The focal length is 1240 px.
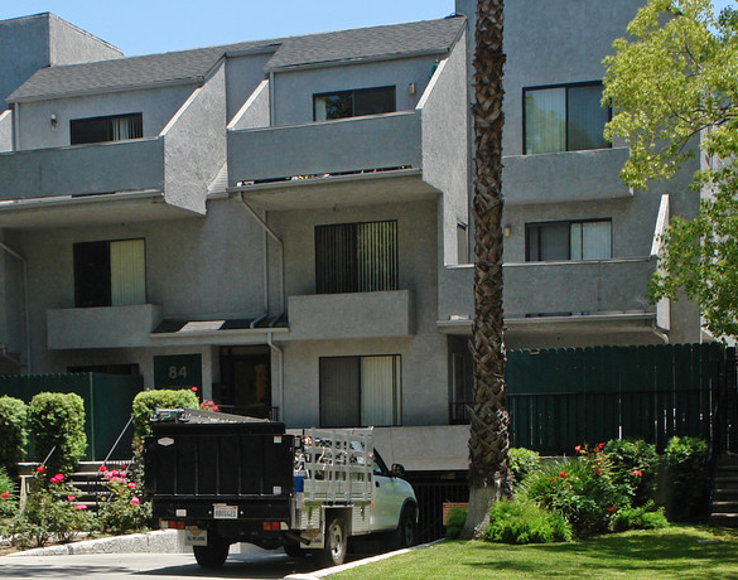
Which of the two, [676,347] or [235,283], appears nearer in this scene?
[676,347]

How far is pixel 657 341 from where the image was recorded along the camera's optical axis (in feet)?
91.2

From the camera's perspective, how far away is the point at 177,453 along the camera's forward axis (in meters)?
16.4

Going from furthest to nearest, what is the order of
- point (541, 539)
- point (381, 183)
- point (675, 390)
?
point (381, 183) → point (675, 390) → point (541, 539)

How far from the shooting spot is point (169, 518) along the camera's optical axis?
16305 mm

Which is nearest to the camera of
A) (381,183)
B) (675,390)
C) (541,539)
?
(541,539)

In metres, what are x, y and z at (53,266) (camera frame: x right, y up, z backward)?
(-8.50, 0.62, -32.91)

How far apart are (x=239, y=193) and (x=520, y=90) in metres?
7.08

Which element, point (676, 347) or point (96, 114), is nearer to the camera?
point (676, 347)

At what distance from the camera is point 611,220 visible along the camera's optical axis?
28.6m

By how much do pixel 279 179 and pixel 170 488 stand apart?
13502 millimetres

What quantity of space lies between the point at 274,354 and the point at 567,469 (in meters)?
12.0

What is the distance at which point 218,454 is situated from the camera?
16.2 meters

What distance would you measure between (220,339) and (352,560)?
11387 millimetres

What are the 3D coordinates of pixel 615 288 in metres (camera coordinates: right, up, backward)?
(5.17, 0.05, -26.51)

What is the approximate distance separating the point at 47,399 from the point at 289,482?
40.1ft

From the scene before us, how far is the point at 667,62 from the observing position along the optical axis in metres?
23.1

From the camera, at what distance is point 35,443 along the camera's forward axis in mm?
26554

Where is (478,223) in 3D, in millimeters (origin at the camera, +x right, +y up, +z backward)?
(1661, 1008, -18926)

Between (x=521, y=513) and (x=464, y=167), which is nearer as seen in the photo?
(x=521, y=513)

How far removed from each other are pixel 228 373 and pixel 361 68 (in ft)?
27.7

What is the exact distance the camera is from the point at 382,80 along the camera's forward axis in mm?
30508

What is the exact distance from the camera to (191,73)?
32258mm
